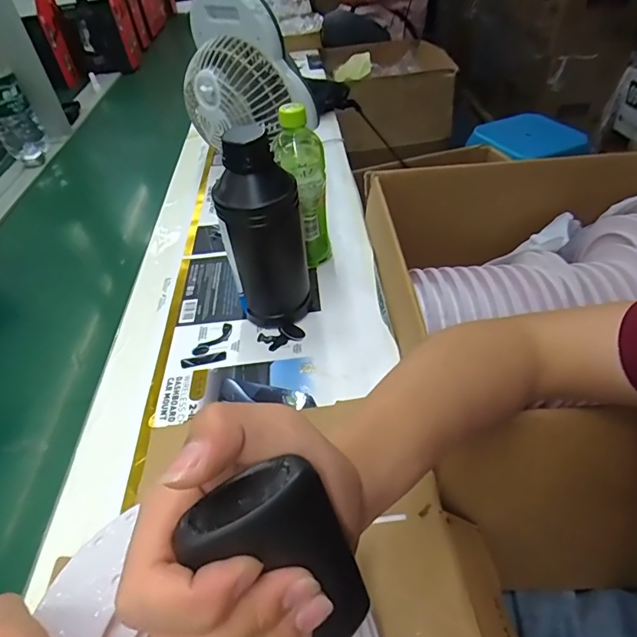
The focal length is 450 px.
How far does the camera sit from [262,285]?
0.516m

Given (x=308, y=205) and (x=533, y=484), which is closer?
(x=533, y=484)

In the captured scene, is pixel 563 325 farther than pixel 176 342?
No

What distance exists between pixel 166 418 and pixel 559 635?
1.347 ft

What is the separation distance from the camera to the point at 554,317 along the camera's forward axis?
0.365 m

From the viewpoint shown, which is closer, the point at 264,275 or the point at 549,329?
the point at 549,329

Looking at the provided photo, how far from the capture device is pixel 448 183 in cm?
68.8

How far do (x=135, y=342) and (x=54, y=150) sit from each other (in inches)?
29.76

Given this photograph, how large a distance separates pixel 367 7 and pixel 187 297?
1.752 meters

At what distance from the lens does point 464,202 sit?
71.2cm

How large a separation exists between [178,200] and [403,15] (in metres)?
1.579

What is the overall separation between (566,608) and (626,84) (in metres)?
2.074

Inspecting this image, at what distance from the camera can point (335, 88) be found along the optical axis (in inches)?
40.63

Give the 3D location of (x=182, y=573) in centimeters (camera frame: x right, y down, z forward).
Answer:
(-4.4, 8.3, 14.6)

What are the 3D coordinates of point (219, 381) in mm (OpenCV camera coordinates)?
(-108, 69, 491)

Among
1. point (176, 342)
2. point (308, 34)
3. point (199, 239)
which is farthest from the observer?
point (308, 34)

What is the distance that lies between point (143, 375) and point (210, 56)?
52.0 centimetres

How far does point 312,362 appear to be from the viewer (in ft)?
1.634

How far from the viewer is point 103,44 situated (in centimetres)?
139.6

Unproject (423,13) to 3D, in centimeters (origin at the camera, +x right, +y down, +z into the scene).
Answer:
(44.0, -128.1, 188.4)

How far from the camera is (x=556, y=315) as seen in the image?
14.44 inches

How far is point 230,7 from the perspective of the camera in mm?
674

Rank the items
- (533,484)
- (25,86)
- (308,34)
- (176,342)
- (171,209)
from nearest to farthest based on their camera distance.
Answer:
(533,484) → (176,342) → (171,209) → (25,86) → (308,34)
